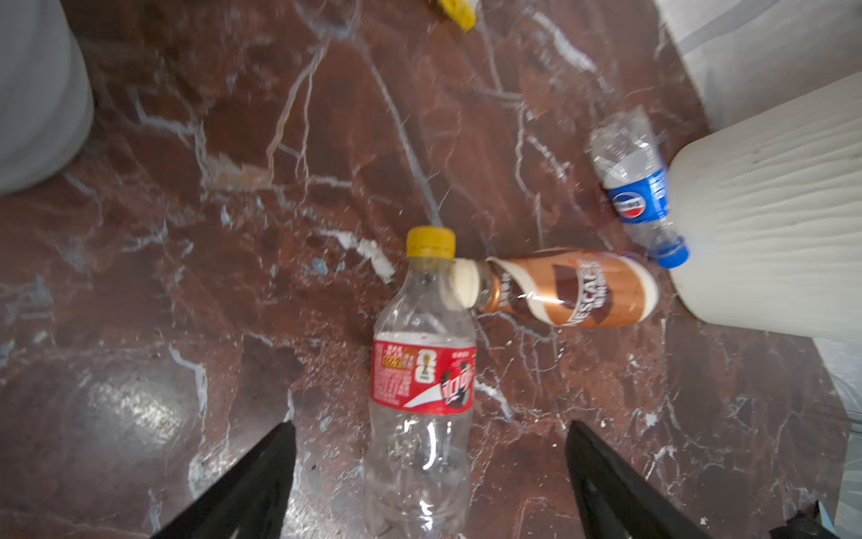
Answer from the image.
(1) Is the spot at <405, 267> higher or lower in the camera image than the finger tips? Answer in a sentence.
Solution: The spot at <405, 267> is higher in the camera image.
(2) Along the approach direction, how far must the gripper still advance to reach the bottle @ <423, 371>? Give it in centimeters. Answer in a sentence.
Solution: For the fingertips to be even with the bottle @ <423, 371>, the arm must advance 5.4 cm.
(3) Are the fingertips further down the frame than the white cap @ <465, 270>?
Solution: Yes.
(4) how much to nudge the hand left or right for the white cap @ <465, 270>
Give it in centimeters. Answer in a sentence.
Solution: The off-center distance of the white cap @ <465, 270> from the gripper centerline is 2.6 cm right.
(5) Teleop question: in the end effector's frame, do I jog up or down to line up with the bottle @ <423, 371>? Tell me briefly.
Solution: Go down.
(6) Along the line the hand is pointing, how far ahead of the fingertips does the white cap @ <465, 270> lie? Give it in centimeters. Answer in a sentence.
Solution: Along the gripper's pointing direction, the white cap @ <465, 270> lies ahead of the fingertips by 11.5 cm.
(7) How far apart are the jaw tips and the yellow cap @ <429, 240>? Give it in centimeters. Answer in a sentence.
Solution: Measured from the fingertips, the yellow cap @ <429, 240> is 10.4 cm away.
